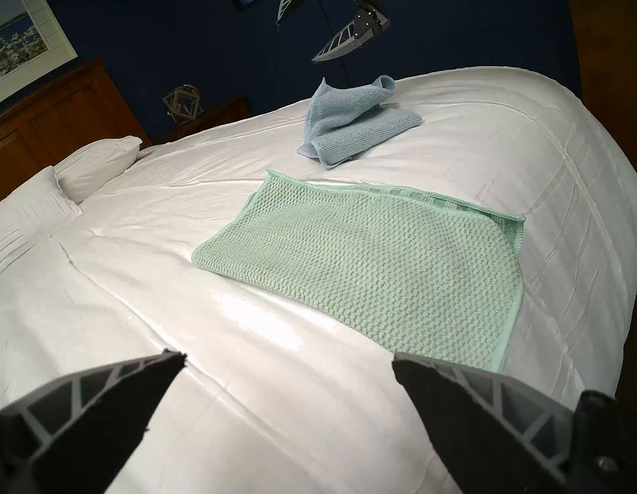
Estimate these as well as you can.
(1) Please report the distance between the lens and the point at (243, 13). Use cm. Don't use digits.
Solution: One hundred fifty-two centimetres.
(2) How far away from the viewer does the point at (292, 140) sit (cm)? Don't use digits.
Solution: Fifty-three centimetres.
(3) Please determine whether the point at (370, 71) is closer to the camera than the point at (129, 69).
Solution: Yes.
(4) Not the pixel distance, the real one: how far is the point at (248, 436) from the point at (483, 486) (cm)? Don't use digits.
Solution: Fourteen centimetres.
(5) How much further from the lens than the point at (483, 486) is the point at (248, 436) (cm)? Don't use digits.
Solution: Ten centimetres.
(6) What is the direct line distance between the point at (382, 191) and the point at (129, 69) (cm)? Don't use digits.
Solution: Two hundred twelve centimetres.
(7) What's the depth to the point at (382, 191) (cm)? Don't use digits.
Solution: Thirty centimetres.
